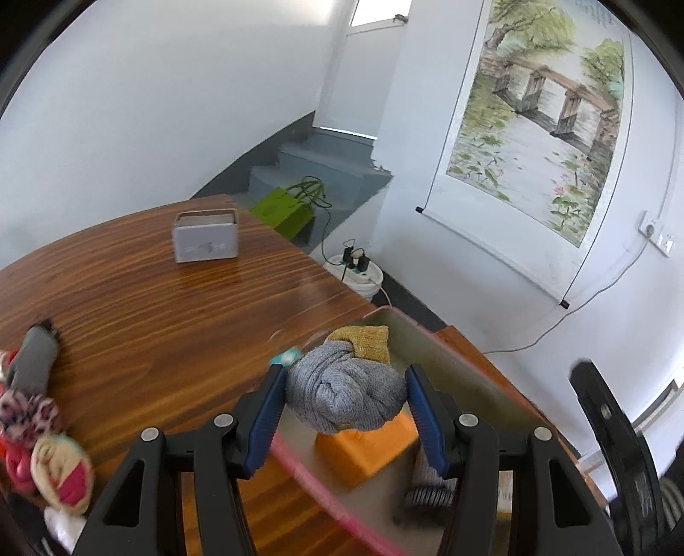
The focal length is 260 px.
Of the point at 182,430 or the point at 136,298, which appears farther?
the point at 136,298

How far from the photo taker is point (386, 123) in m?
1.19

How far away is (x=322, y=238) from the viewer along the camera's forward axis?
1.27 metres

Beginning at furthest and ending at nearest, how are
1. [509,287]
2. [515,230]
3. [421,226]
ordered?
[421,226]
[509,287]
[515,230]

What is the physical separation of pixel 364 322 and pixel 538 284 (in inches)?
36.04

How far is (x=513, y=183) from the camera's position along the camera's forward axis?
0.79 m

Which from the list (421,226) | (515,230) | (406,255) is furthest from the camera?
(406,255)

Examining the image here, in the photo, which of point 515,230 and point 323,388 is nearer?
point 323,388

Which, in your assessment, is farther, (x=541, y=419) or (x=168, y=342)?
(x=168, y=342)

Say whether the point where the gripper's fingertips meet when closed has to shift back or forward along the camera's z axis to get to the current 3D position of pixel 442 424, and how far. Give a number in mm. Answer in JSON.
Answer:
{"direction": "back", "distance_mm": 56}

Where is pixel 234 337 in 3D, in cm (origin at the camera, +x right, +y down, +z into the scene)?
(-12.5, 4.1, 27.7)

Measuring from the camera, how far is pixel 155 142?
3.548 ft

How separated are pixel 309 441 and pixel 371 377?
139 mm

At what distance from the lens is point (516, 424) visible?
0.668 ft

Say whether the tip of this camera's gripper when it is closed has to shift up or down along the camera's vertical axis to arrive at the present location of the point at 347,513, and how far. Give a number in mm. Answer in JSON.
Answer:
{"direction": "down", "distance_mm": 88}

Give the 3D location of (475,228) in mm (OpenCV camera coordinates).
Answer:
(546, -306, 977)

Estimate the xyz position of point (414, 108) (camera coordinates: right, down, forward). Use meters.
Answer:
(0.343, -0.950, 1.009)

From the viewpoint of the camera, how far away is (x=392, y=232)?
1369 millimetres

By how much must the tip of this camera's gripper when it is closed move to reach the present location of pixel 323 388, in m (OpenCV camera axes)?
(-0.008, -0.002, -0.035)

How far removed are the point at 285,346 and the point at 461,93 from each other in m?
1.21

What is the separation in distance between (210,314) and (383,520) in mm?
287

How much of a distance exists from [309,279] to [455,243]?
908 mm

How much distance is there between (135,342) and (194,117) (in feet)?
5.48

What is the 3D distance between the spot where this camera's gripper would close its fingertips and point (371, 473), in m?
0.08

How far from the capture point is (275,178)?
1.50 metres

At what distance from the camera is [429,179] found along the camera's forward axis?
3.566ft

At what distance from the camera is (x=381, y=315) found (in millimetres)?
277
